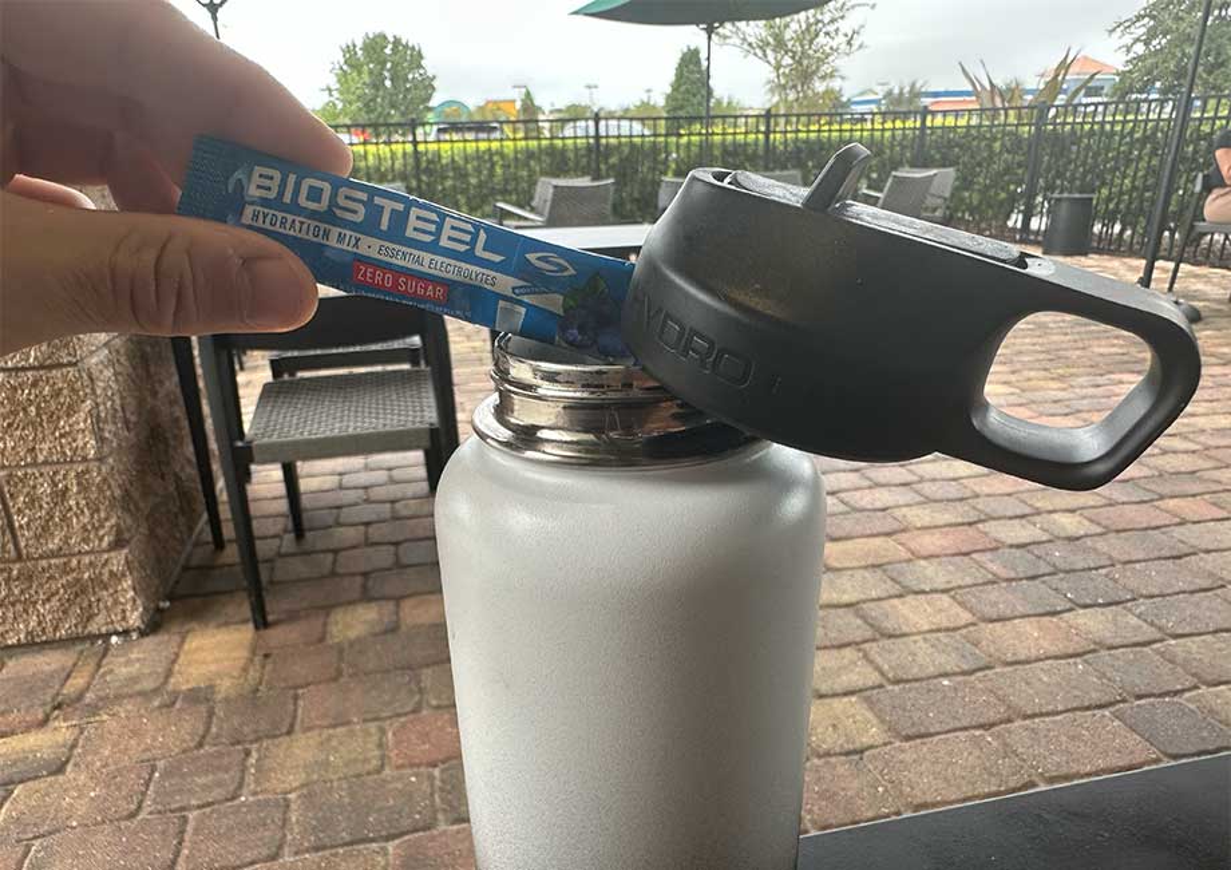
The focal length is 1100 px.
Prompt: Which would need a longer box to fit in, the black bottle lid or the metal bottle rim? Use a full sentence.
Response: In reality, between the black bottle lid and the metal bottle rim, the bigger object is the black bottle lid.

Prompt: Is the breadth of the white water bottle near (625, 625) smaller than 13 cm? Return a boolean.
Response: True

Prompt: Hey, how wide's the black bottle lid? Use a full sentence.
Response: For the black bottle lid, the width is 6.1 cm.

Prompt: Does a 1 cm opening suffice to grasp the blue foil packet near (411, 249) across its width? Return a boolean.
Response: False

